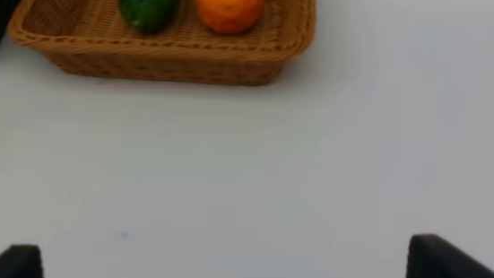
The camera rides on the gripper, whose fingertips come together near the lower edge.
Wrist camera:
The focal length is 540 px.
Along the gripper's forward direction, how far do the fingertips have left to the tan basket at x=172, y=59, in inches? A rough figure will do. Estimated 16 in.
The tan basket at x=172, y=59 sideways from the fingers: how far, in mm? 35 mm left, roughly.
